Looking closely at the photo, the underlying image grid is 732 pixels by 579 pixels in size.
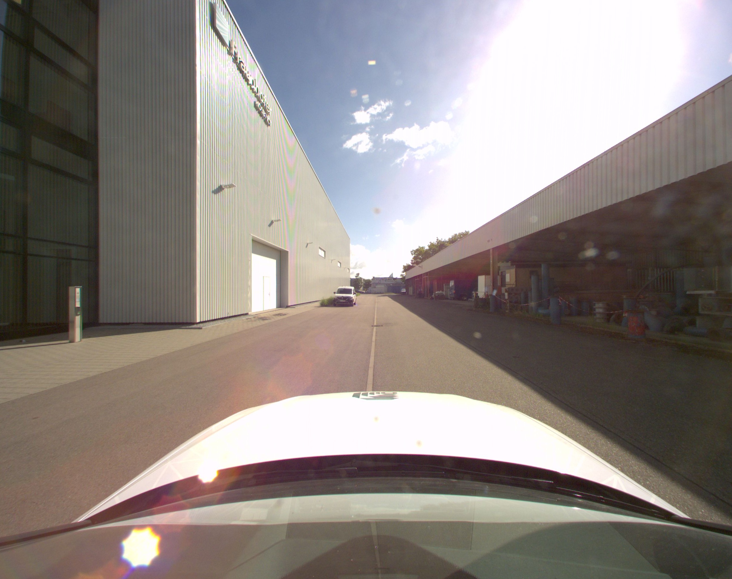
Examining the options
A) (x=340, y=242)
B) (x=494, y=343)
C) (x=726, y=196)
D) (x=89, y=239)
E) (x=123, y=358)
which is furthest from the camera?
(x=340, y=242)

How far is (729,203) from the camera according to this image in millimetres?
12026

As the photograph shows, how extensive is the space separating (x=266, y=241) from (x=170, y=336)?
966 centimetres

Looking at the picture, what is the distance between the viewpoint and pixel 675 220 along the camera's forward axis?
48.0 feet

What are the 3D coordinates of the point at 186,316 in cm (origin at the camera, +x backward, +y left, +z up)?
(-1052, 710, -107)

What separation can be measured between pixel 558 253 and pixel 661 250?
7.13m

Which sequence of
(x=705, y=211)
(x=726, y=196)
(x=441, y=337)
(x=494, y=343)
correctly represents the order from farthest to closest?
(x=705, y=211) → (x=726, y=196) → (x=441, y=337) → (x=494, y=343)

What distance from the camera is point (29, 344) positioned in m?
7.33

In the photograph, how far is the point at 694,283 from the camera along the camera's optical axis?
7.45 m

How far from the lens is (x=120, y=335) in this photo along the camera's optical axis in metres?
8.76

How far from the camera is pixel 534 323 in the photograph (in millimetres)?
10634

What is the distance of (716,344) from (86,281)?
1906cm

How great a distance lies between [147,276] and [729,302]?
18273mm

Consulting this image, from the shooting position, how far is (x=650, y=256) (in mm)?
21717

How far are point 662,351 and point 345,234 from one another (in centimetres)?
5760

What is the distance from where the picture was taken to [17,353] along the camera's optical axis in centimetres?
625

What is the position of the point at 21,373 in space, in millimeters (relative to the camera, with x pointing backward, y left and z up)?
(-4744, 6049, -1465)

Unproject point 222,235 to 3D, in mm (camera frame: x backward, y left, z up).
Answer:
(-12317, 6688, 2308)

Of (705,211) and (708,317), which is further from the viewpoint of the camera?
(705,211)

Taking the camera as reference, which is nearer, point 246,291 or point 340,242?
point 246,291

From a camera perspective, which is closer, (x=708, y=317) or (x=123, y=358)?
(x=123, y=358)

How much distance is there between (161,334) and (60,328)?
12.8 feet

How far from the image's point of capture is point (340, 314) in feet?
54.7
